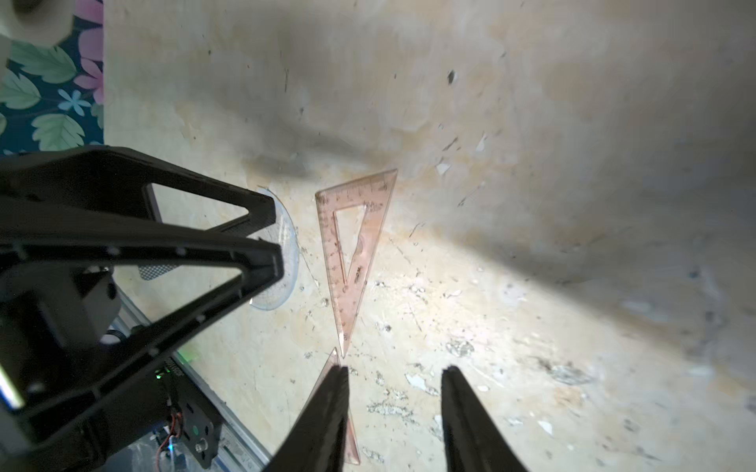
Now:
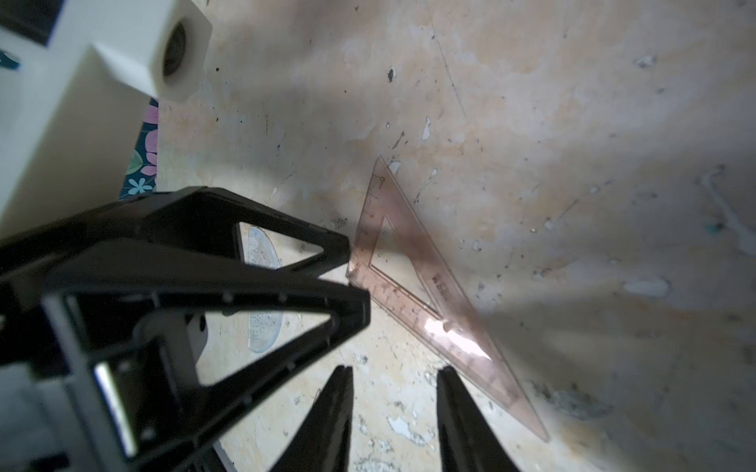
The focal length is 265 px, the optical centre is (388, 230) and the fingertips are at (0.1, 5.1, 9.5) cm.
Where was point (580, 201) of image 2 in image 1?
[606, 236]
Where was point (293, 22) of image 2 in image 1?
out of view
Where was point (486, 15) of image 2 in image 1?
[559, 54]
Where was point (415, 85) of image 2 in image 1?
[477, 96]
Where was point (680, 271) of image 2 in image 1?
[661, 298]
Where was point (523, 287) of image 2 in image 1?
[545, 291]
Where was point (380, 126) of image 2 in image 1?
[431, 125]
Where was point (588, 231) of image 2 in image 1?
[605, 259]
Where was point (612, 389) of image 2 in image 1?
[596, 368]
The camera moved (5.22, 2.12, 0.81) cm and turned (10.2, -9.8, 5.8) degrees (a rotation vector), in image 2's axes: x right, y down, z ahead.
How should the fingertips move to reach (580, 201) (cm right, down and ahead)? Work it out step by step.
Same point in image 1: (606, 236)
Lens distortion: small
With the camera's turn undone = (606, 236) rotated by (-10.2, 9.8, -5.8) degrees = (701, 260)
Parallax in x = 701 - 580 = 121 px
Pixels from centre = 701 - 388 = 313 px
Depth = (focal length * move right - pixels from centre * move ahead) / parallax = (265 * 5.22 - 313 * 0.81) / 121 = (1383.3 - 253.53) / 121 = 1129.77 / 121 = 9.3 cm
Right of the camera = (x - centre x) * depth / focal length = (580 - 388) * 9.3 / 265 = 6.7 cm
Down from the camera = (y - centre y) * depth / focal length = (201 - 230) * 9.3 / 265 = -1.0 cm
From the fingertips = (right, down, depth) - fingertips = (6.7, -1.0, 9.3) - (0.1, 5.1, 9.5) = (6.6, -6.1, -0.2) cm
Between the fingers? no
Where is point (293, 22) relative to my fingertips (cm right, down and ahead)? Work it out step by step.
Same point in image 1: out of view, so can't triangulate
Estimated depth ~ 19.7 cm
Right of the camera ~ -7.1 cm
Down from the camera ~ -14.5 cm
From the fingertips = (right, down, depth) - fingertips = (-7.1, -14.5, 19.7) - (0.1, 5.1, 9.5) = (-7.2, -19.6, 10.2) cm
Between the fingers? no
